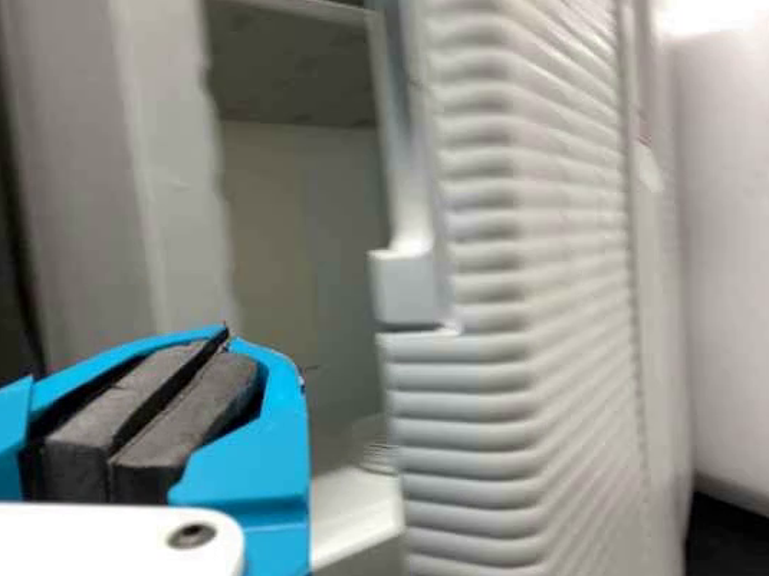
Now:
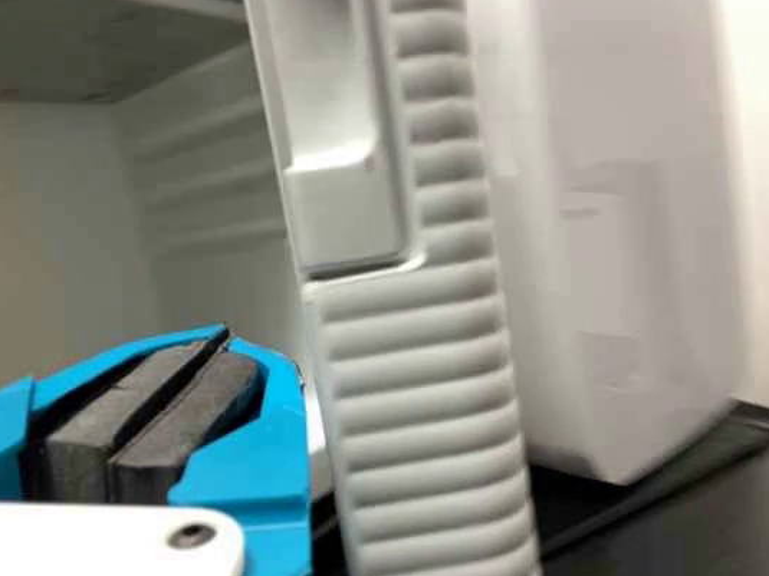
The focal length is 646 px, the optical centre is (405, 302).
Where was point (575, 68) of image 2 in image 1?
out of view
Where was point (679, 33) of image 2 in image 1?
out of view
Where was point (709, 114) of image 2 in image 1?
out of view
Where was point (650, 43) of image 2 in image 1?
out of view
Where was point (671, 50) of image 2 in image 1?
out of view
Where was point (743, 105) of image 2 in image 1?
out of view
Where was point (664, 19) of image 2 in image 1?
out of view
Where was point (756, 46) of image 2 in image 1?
out of view
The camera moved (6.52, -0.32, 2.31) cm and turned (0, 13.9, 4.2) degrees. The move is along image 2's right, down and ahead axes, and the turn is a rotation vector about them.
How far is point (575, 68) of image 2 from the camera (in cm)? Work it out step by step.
Match in image 1: out of view, so can't triangulate
Depth by eye ≈ 32.6 cm
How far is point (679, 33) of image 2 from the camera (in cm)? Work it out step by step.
Match in image 1: out of view, so can't triangulate
Depth by eye ≈ 38.1 cm
